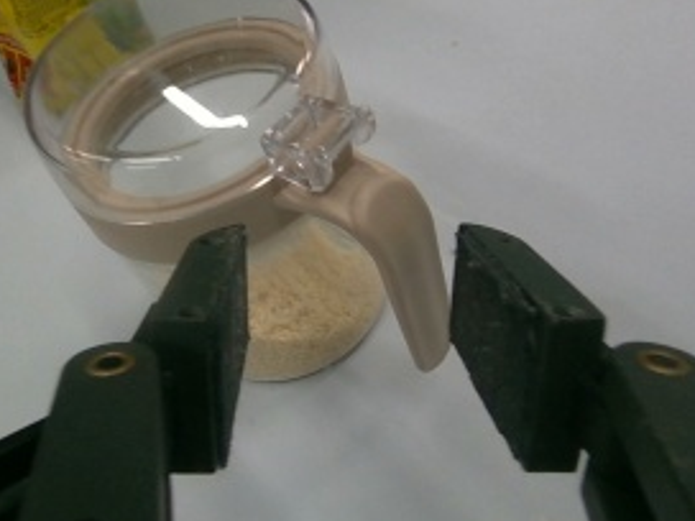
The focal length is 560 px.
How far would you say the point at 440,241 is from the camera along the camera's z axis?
0.710 ft

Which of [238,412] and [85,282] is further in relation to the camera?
[85,282]

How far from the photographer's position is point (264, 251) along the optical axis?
13.7 centimetres

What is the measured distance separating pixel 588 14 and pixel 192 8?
206 millimetres

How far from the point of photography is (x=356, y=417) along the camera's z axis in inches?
7.17

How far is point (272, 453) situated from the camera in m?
0.181

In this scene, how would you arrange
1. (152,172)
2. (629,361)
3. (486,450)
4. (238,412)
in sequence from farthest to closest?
(238,412), (486,450), (152,172), (629,361)

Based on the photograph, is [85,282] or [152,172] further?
[85,282]

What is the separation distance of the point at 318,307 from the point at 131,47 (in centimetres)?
10.0

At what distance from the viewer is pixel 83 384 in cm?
6.3

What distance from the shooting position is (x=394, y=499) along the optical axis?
16.5cm

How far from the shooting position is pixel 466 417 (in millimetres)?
175

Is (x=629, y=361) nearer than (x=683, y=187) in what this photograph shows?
Yes

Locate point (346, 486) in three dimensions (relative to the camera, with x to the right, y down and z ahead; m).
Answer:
(-0.001, 0.068, 0.170)

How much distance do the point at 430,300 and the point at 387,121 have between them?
14.5cm

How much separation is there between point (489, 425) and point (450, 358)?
2.4 centimetres

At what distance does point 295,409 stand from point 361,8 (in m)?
0.244

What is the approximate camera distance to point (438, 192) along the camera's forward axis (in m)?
0.231

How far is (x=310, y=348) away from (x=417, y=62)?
0.169m

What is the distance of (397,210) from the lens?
118mm

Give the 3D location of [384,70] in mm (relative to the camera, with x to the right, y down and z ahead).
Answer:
(19, -98, 286)

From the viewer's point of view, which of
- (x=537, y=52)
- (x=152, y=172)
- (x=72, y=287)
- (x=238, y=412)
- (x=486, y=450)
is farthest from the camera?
(x=537, y=52)

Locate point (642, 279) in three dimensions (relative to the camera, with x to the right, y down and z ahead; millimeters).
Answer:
(97, 6, 191)
